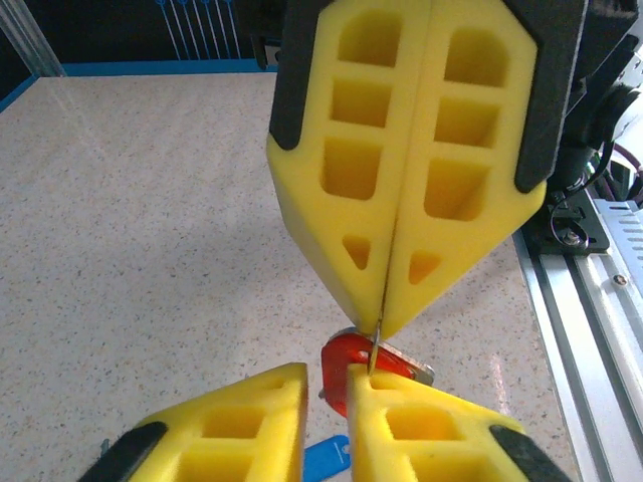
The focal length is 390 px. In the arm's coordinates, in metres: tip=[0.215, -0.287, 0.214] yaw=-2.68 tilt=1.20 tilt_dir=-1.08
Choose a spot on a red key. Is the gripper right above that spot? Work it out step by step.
Red key: pixel (351, 359)
Spot straight below the gripper: (326, 384)
Offset right in the picture ≈ 0.006 m
Offset up in the picture ≈ 0.001 m
Picture right, in the arm's axes = (cos(yaw), sin(yaw)) = (cos(-2.68), sin(-2.68)) = (-0.895, -0.445)
Picture up, in the arm's axes = (-sin(yaw), cos(yaw)) = (0.445, -0.895)
Move = offset right * picture right + offset up * picture up = 0.006 * (-0.895, -0.445) + 0.001 * (0.445, -0.895) = (-0.005, -0.004) m
Goal = tip + move = (0.215, -0.287) + (-0.005, -0.004) = (0.210, -0.291) m
Distance to move = sqrt((-0.005)^2 + (-0.004)^2) = 0.006 m
Lined up (within 0.02 m)? 0.006 < 0.02, so yes
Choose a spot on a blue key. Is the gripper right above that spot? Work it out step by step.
Blue key: pixel (324, 463)
Spot straight below the gripper: (326, 384)
Offset right in the picture ≈ -0.017 m
Offset up in the picture ≈ 0.025 m, ignoring height (the point only appears below the landing spot because of the viewpoint)
Picture right, in the arm's axes = (cos(yaw), sin(yaw)) = (cos(-2.68), sin(-2.68)) = (-0.895, -0.445)
Picture up, in the arm's axes = (-sin(yaw), cos(yaw)) = (0.445, -0.895)
Move = offset right * picture right + offset up * picture up = -0.017 * (-0.895, -0.445) + 0.025 * (0.445, -0.895) = (0.026, -0.015) m
Goal = tip + move = (0.215, -0.287) + (0.026, -0.015) = (0.241, -0.302) m
Distance to move = sqrt(0.026^2 + (-0.015)^2) = 0.030 m
Lined up (within 0.02 m)? 0.030 >= 0.02, so no
